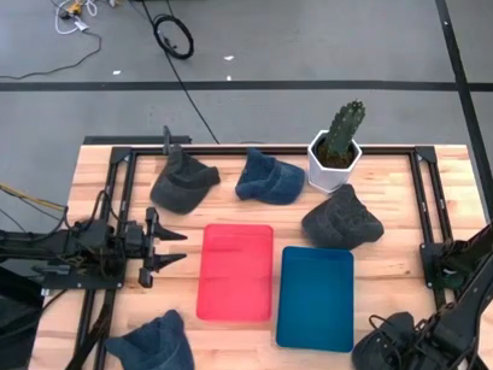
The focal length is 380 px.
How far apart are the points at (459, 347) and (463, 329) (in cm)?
3.2
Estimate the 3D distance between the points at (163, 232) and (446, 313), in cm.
60.6
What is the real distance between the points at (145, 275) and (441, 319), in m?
0.590
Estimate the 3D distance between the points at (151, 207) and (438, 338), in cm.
65.1
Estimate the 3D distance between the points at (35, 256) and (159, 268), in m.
0.304
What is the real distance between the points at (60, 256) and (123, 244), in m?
0.141
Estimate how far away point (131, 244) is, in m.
0.802
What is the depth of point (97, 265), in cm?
91.6
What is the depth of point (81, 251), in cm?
82.8
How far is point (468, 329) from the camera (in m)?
0.657
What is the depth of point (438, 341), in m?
0.674
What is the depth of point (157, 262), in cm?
84.6
